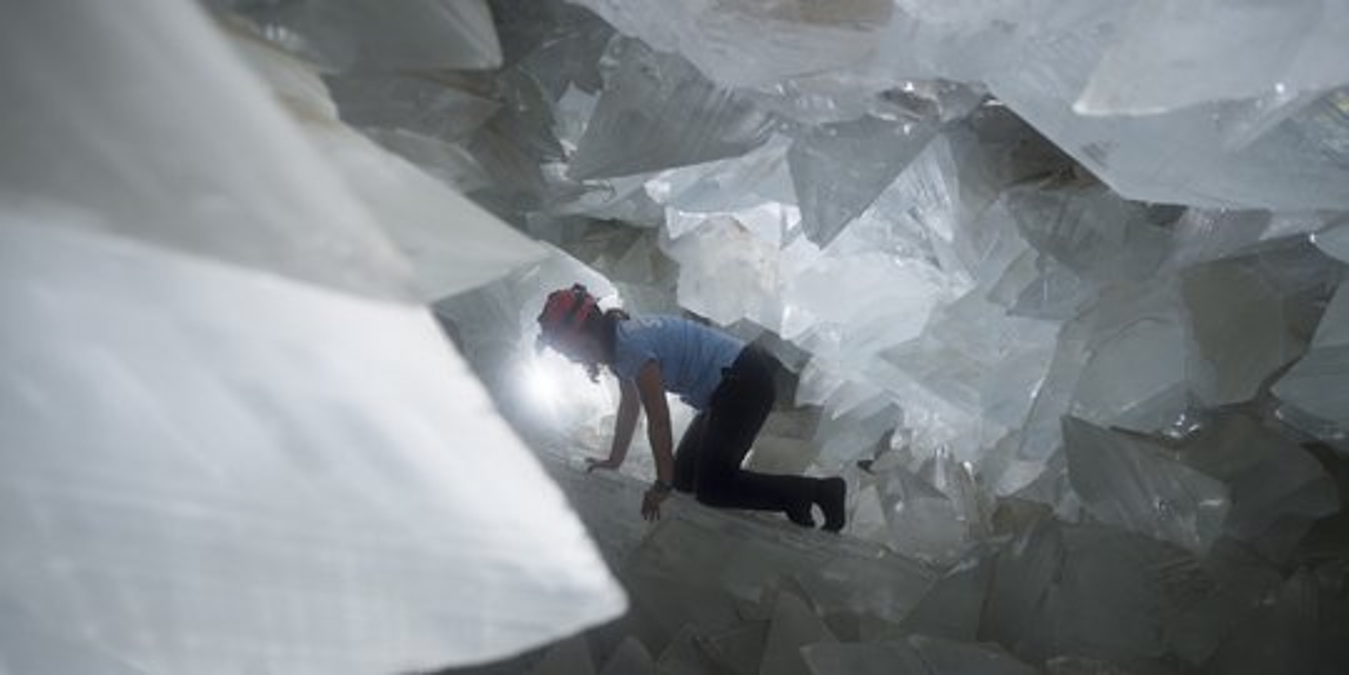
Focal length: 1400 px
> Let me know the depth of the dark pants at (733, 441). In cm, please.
487.6cm
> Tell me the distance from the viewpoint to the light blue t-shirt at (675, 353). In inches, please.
193.0in
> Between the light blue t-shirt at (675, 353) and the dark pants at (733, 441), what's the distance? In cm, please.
36.6cm
